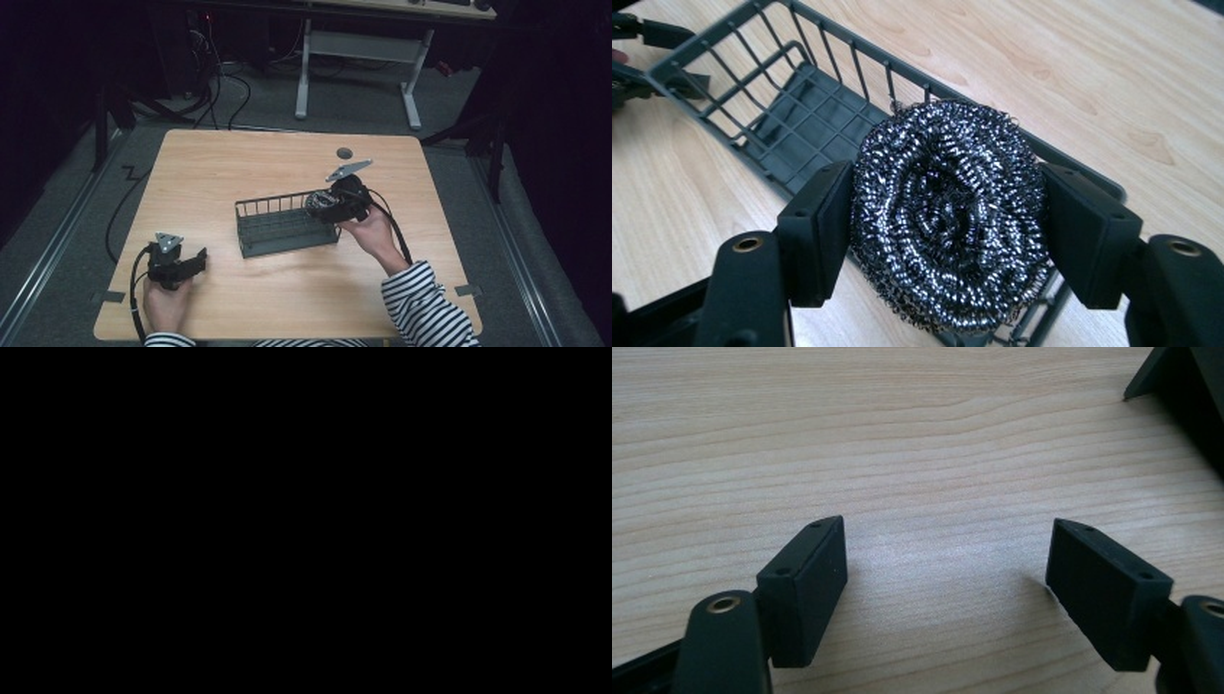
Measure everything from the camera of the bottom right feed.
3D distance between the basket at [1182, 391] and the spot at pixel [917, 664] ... 0.187 metres
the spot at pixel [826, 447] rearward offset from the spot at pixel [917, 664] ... 0.038 metres
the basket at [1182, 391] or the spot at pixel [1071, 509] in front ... the spot at pixel [1071, 509]
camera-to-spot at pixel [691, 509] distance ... 0.119 metres
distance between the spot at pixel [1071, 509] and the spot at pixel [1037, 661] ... 0.061 metres
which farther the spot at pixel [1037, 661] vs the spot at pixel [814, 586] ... the spot at pixel [1037, 661]
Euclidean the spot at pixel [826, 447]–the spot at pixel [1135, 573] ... 0.119 metres
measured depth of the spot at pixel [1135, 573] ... 0.063 metres
